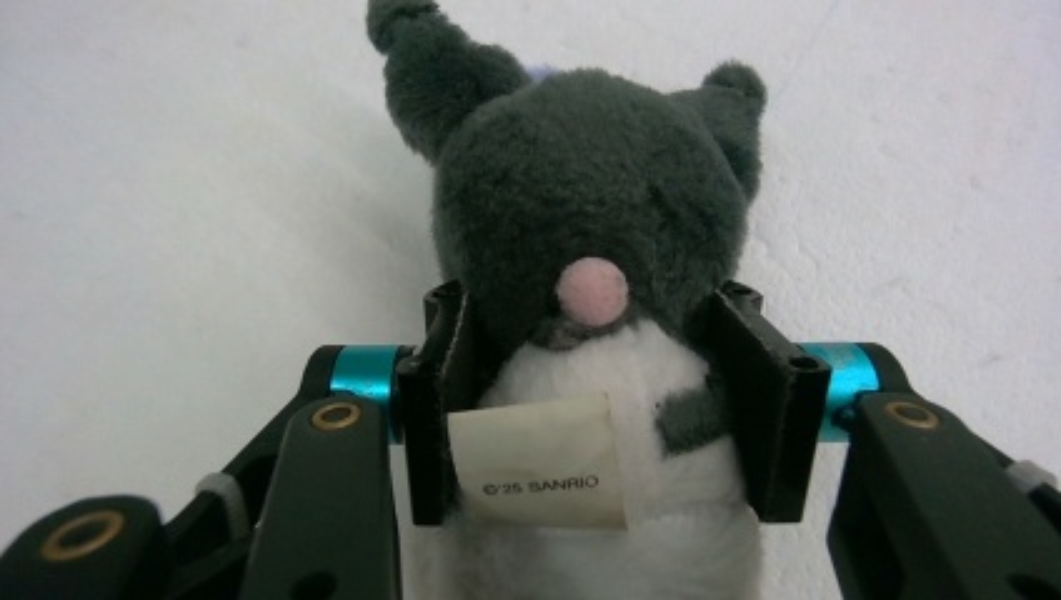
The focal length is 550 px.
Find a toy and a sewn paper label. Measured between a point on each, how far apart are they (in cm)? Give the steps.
Toy: at (599, 168), depth ≈ 7.8 cm
Sewn paper label: at (536, 461), depth ≈ 6.8 cm
Offset in the image plane ≈ 4.0 cm
Depth offset = 7.8 - 6.8 = 1.0 cm
Total distance = sqrt(offset in the image plane^2 + depth offset^2) = sqrt(4.0^2 + 1.0^2) = 4.1 cm
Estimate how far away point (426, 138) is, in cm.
9.0
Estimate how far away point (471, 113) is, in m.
0.086
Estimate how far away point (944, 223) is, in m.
0.143
